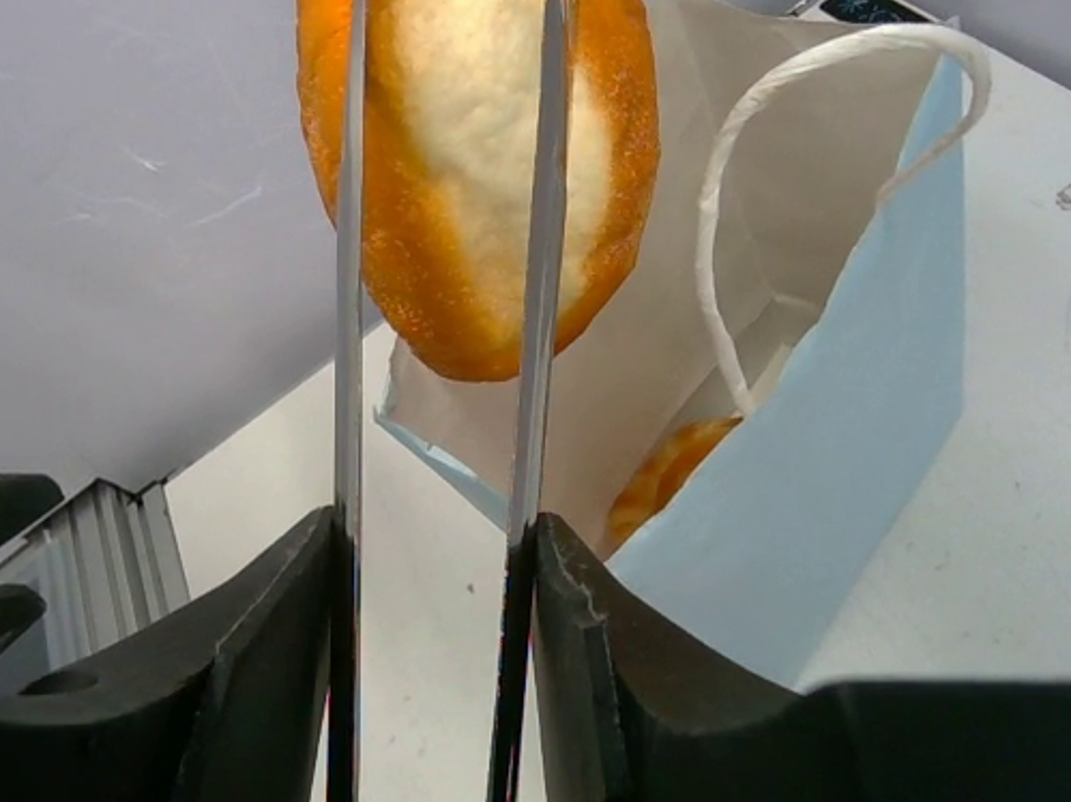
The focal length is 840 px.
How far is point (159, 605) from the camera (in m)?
0.69
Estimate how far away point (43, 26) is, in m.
0.48
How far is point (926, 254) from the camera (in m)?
0.30
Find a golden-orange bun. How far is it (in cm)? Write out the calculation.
Position in the image: (666, 472)
Edge pixels: (609, 537), (710, 420)
Span in the image = sqrt((710 - 609)^2 + (537 - 420)^2) = 155 px
True span: about 8.5 cm
Depth = focal length * true span / span in the image = 840 * 8.5 / 155 = 46.1 cm
